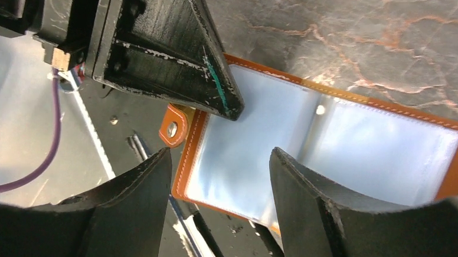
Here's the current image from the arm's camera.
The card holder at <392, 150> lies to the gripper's right.
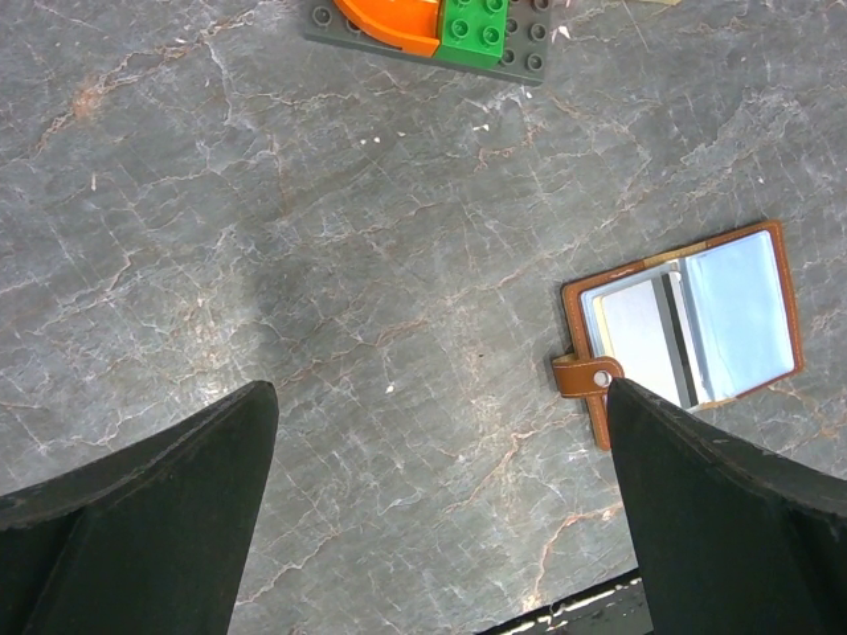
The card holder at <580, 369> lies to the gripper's right.
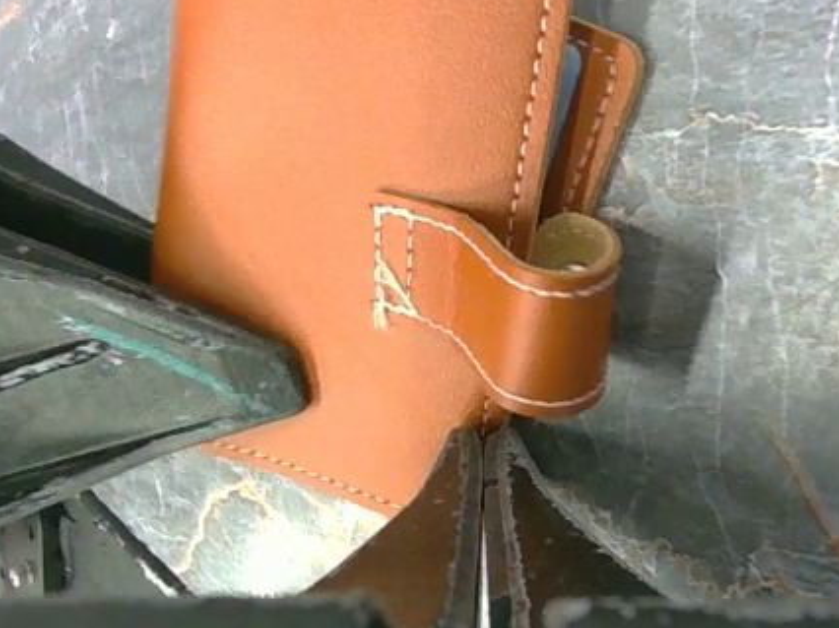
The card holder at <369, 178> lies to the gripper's left.
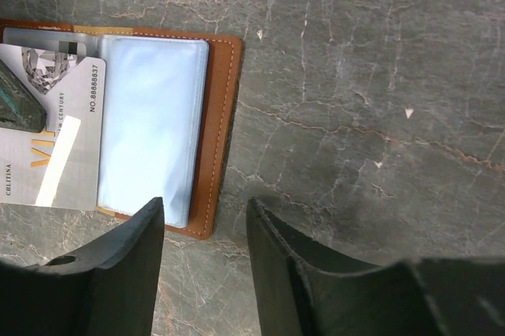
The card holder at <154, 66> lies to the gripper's left.
